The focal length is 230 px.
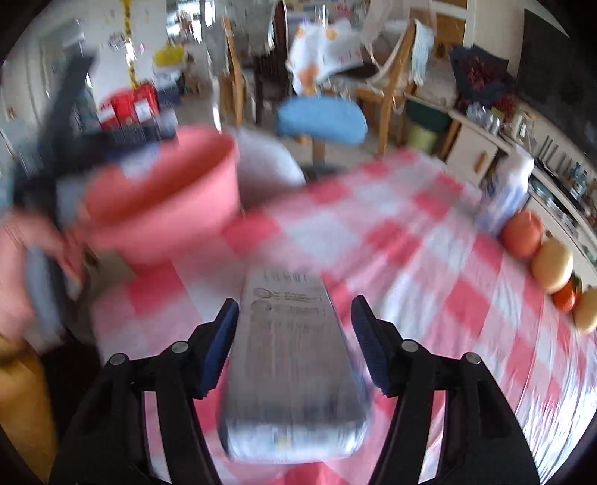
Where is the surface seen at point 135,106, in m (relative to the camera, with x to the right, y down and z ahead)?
(-1.857, -1.596, 1.811)

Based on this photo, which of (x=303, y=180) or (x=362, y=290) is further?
(x=303, y=180)

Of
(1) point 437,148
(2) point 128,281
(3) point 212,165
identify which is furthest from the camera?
(1) point 437,148

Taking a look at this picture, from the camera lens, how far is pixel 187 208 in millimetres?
185

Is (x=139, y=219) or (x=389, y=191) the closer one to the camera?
(x=139, y=219)

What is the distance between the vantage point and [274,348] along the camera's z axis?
3.65 inches

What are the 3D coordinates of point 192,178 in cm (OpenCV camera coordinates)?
(-16.1, -10.3, 32.3)

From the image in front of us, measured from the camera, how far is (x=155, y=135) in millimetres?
137

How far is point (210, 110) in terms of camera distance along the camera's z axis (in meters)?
1.95

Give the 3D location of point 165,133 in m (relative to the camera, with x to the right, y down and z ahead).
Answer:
(-0.125, -0.106, 0.176)

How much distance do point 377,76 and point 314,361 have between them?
132.2cm

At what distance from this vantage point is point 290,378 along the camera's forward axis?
0.258 feet

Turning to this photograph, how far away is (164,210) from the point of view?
0.17 metres

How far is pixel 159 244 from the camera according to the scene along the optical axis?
18.8cm

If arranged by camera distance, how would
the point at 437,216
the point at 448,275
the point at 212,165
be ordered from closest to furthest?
the point at 448,275 < the point at 437,216 < the point at 212,165

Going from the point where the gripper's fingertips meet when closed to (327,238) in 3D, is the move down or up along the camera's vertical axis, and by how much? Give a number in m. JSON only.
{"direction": "up", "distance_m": 0.042}

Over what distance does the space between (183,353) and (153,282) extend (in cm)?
15.0

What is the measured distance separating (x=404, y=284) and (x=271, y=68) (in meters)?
1.41

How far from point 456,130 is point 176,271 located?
1.44 m

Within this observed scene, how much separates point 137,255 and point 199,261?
0.07 metres

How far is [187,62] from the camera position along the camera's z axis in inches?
80.59

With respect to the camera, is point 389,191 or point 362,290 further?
point 389,191

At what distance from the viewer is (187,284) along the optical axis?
186 mm

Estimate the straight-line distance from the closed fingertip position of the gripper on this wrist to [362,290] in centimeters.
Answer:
8.5

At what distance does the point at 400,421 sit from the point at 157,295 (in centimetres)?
20.3

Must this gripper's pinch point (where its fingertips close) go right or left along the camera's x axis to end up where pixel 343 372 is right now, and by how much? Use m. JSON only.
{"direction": "right", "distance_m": 0.019}

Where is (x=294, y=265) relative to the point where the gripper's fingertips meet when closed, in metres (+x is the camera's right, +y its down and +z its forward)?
(-0.002, -0.017, 0.076)
